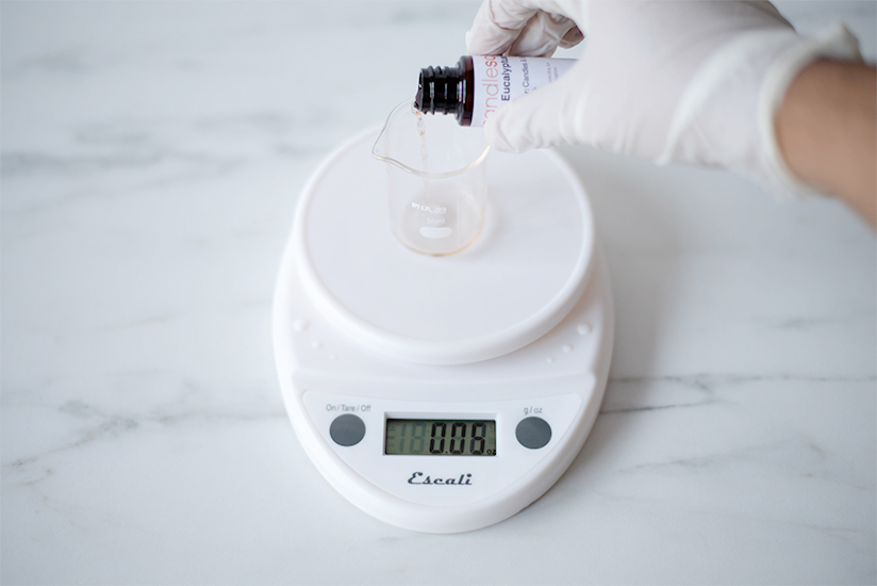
Question: Find the true width of the white digital scale at <443, 344>.
(a) 0.078 m
(b) 0.269 m
(c) 0.042 m
(d) 0.145 m
Answer: d

Question: Find the true width of the glass beaker at <433, 179>.
(a) 0.047 m
(b) 0.073 m
Answer: a

Question: the depth at the escali logo text at <440, 481>?
(a) 0.206 m
(b) 0.477 m
(c) 0.314 m
Answer: c

